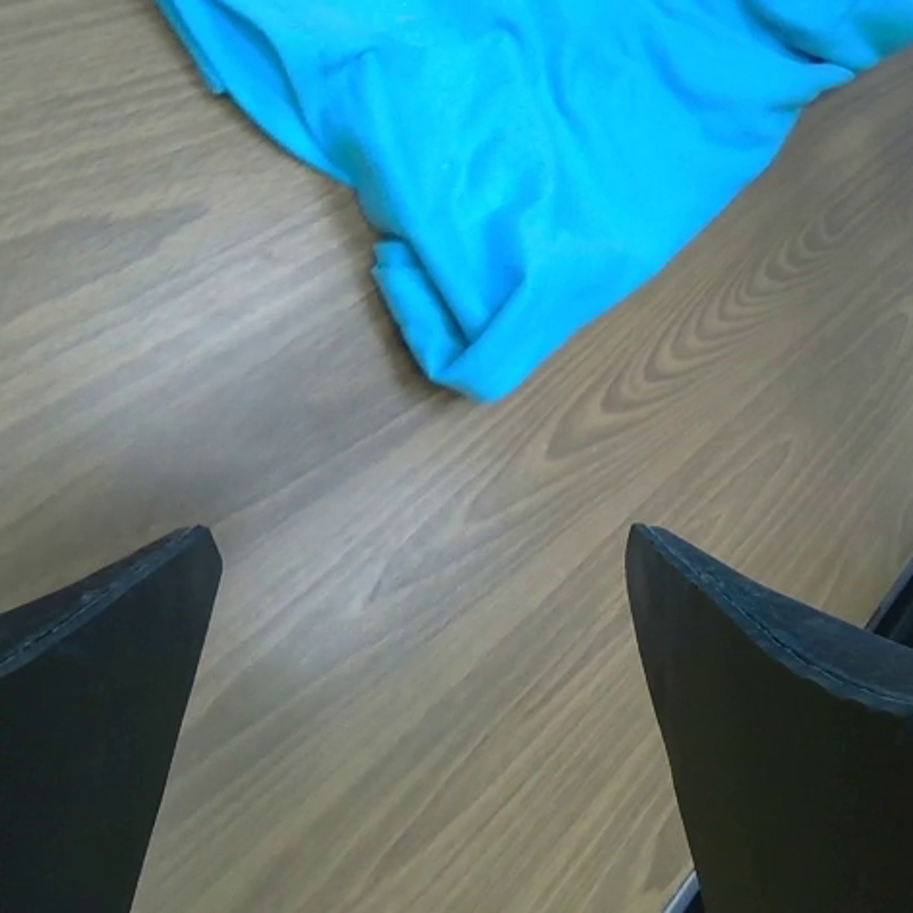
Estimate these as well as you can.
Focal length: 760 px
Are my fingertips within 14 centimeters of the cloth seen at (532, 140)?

No.

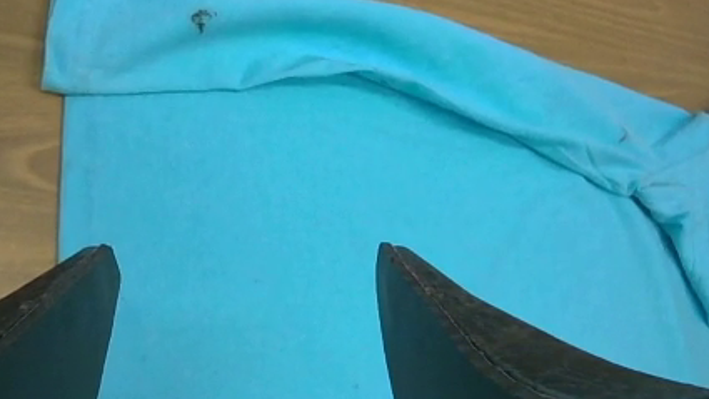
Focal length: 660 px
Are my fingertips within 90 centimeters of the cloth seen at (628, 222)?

Yes.

